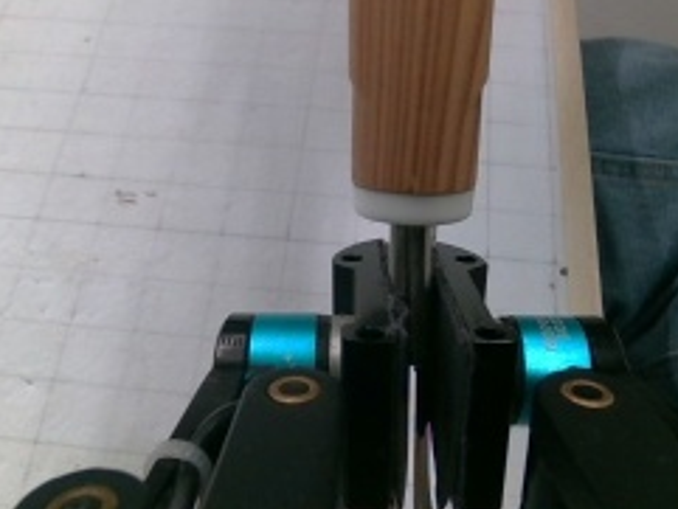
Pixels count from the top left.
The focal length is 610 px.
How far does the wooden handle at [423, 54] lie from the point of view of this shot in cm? 8.1
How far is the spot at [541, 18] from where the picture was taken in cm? 26.2
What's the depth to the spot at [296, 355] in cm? 7.6
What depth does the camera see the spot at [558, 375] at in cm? 7.0
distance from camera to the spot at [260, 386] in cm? 7.1
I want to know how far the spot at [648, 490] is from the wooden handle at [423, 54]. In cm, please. 5.7
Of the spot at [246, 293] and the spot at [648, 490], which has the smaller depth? spot at [648, 490]
